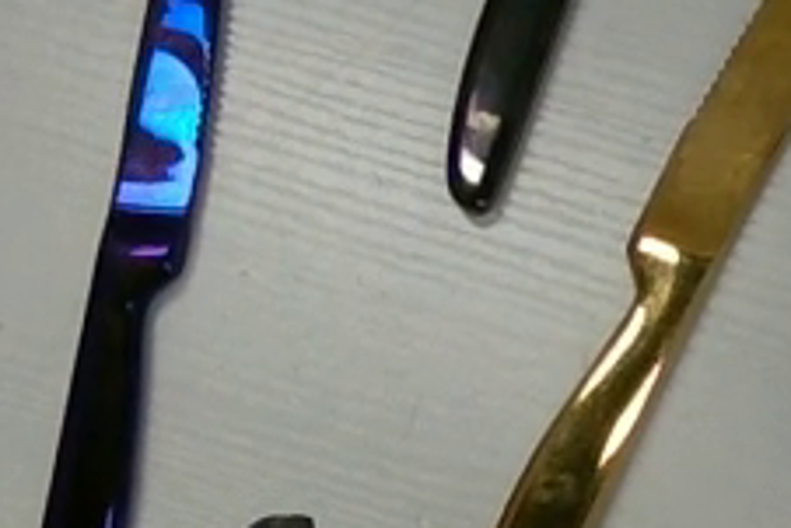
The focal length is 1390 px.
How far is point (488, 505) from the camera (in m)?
0.280
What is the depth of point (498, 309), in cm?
28.7
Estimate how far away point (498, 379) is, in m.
0.285
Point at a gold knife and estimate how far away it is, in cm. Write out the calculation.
Location: (726, 152)
Opposite edges: (633, 234), (711, 274)
Size in the image = √((711 - 633)² + (274 - 234)²) = 88 px
True size ≈ 1.8 cm
Distance from the camera = focal length · true size / size in the image = 1390 · 1.8 / 88 = 28.4 cm
